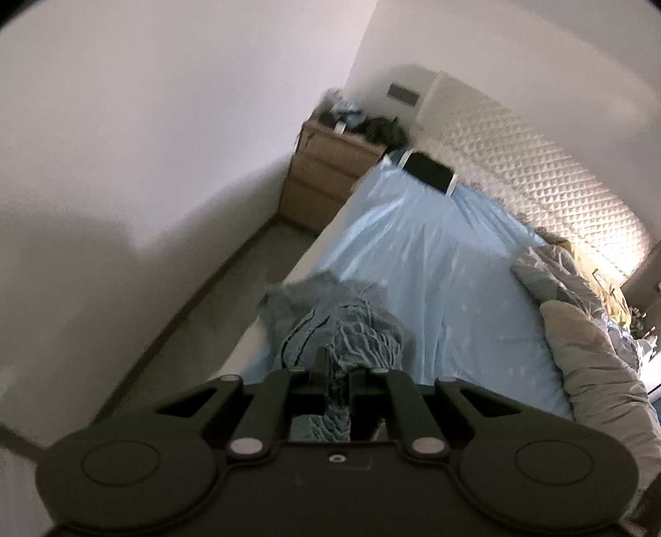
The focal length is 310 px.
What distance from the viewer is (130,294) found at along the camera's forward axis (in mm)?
734

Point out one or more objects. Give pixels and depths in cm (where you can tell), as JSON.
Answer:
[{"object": "headboard", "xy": [537, 165], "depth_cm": 125.6}, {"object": "bed", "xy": [446, 264], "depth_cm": 91.0}, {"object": "pillow", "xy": [428, 172], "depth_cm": 129.0}, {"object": "garment", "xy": [343, 326]}, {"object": "nightstand", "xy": [331, 169], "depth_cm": 137.2}]

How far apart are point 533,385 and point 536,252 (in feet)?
2.470

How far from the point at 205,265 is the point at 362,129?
0.942 meters

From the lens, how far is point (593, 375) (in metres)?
0.600

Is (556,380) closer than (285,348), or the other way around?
(285,348)

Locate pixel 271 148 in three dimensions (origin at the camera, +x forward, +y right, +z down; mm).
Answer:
(1136, -275, -542)

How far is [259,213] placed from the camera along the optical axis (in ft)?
4.471

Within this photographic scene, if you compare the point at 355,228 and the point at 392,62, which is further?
the point at 392,62

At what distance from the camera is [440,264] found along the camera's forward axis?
0.899 meters

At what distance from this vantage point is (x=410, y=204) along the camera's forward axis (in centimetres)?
110.5

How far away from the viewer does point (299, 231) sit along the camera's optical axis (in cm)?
161.9

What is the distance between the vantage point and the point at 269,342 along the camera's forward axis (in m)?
0.548

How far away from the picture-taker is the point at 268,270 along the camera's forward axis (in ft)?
4.559

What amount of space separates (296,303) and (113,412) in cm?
81.1

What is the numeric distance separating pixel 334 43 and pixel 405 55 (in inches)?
17.70

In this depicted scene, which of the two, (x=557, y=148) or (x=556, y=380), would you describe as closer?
(x=556, y=380)

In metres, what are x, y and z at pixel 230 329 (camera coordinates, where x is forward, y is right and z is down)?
(1.133, -0.423, 0.179)
